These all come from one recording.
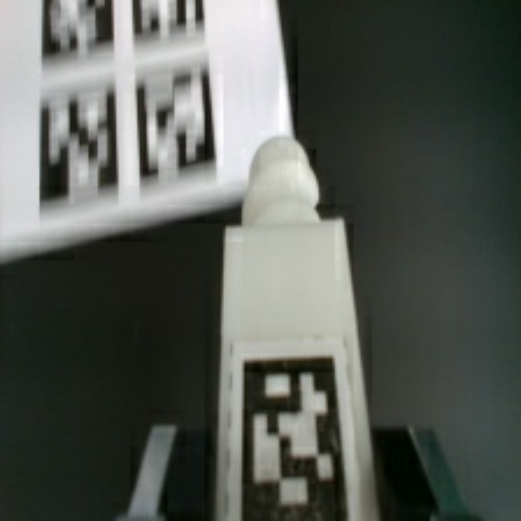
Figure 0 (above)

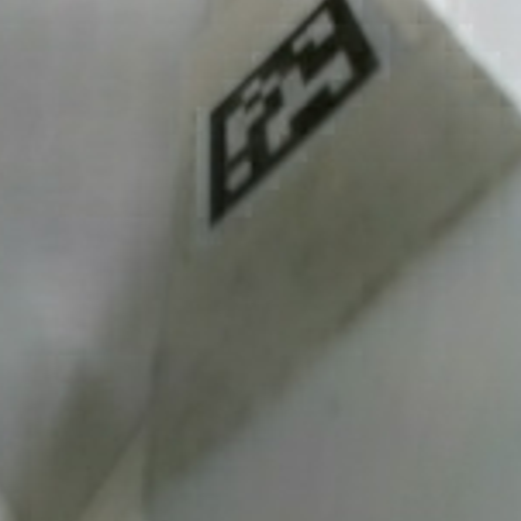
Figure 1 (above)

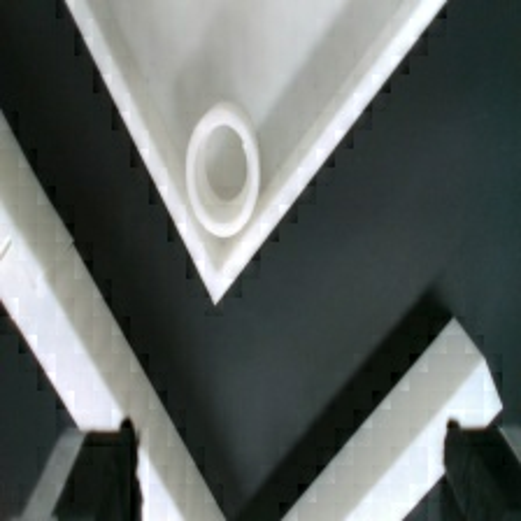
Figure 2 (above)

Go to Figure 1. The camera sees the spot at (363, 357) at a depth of 3.8 centimetres.
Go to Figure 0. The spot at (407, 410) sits 20.9 centimetres from the camera.
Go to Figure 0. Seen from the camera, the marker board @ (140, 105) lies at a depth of 24.3 centimetres.
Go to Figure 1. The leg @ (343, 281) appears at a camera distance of 4.3 centimetres.
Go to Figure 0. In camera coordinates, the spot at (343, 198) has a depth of 23.2 centimetres.
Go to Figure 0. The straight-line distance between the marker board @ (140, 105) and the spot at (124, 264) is 6.2 centimetres.
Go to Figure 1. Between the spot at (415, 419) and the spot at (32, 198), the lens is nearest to the spot at (415, 419).
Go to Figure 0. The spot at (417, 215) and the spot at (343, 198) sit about 4.7 centimetres from each other.
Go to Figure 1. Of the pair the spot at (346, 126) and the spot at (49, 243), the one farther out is the spot at (49, 243).
